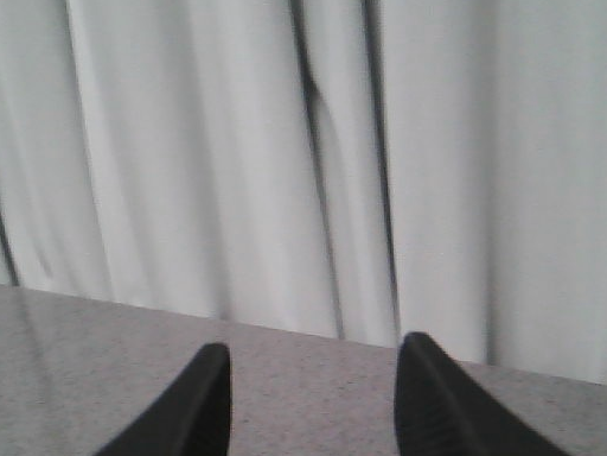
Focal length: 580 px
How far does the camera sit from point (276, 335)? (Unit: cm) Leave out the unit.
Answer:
71.6
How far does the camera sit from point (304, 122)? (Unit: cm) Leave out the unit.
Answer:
63.0
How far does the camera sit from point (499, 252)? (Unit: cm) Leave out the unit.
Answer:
59.0
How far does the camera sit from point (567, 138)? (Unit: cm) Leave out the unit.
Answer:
51.9
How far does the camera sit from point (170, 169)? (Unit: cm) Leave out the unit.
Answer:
72.2
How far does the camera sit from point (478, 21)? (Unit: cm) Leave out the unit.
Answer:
51.9
